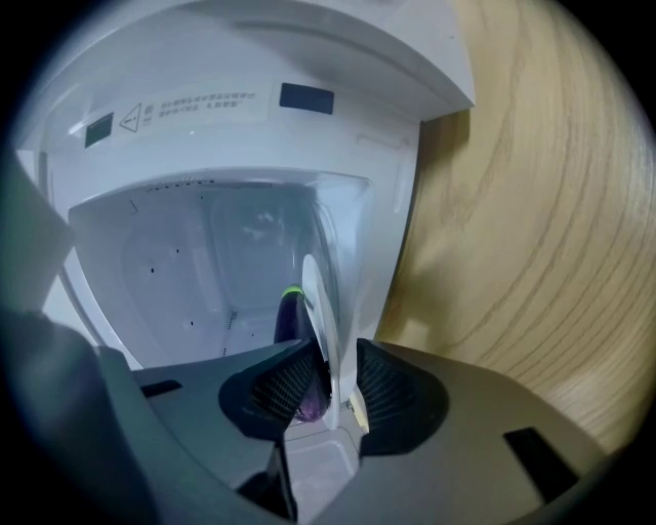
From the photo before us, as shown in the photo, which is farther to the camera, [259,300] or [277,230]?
[259,300]

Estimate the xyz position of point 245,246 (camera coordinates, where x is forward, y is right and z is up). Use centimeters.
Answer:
(28.8, -17.0, 3.0)

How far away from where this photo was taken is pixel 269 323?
1.071 feet

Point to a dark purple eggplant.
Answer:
[289,323]

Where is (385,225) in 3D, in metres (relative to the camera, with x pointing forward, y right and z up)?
(0.089, 0.034, 0.022)

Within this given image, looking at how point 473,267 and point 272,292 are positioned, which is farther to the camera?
point 272,292

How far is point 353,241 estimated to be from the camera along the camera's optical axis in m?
0.11

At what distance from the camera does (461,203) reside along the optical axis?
73 millimetres

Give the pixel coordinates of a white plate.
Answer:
(320,309)

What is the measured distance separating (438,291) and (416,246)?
3.7 centimetres

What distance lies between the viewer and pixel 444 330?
3.52 inches

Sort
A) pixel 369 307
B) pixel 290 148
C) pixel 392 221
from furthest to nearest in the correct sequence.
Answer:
1. pixel 369 307
2. pixel 392 221
3. pixel 290 148

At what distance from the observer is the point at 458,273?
3.15 inches

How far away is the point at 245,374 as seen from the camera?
2.01 inches

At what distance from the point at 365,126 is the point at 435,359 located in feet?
0.41

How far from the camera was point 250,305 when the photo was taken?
33.8 centimetres

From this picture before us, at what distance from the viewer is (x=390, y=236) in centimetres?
9.3

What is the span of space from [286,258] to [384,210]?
0.907ft

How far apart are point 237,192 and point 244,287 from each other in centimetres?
20.0
